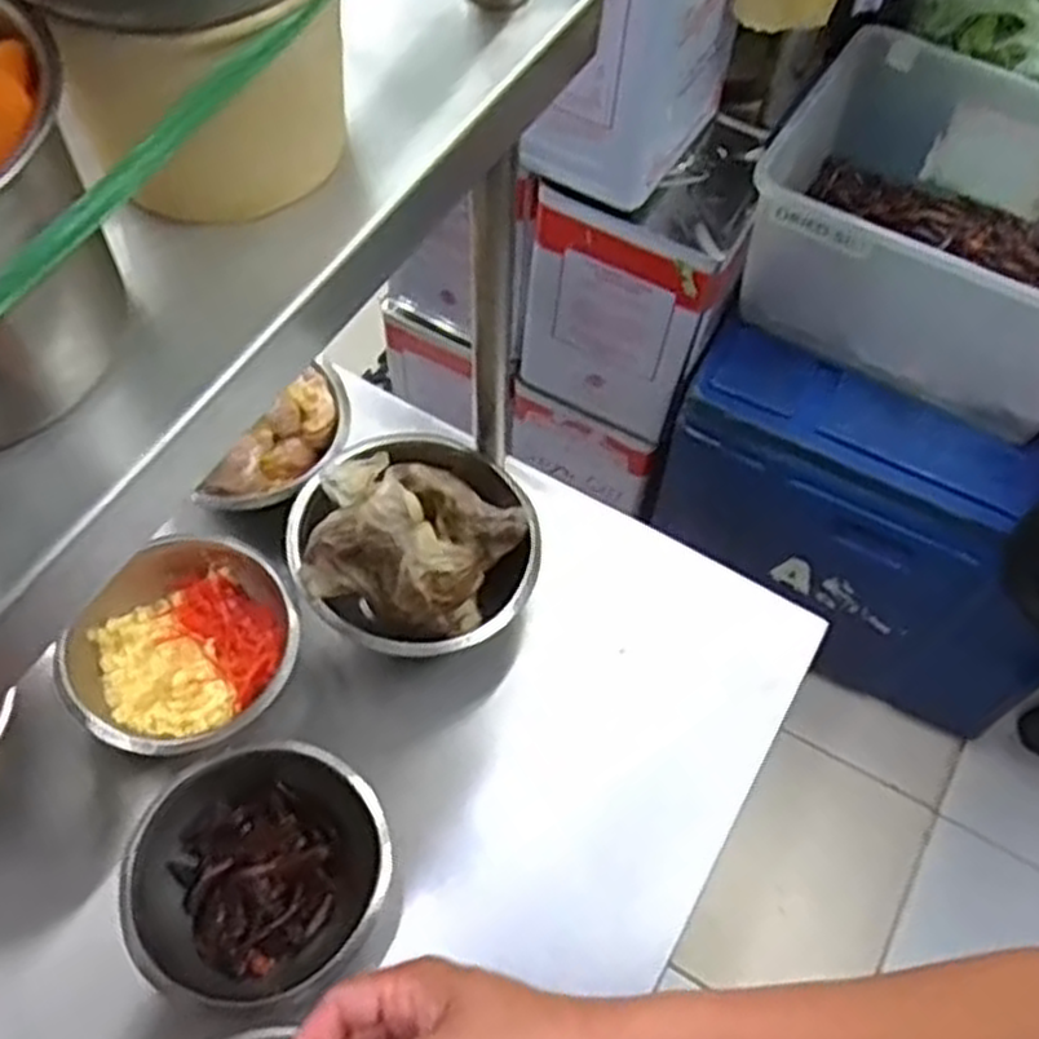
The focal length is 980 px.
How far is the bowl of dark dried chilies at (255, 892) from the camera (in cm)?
61.1
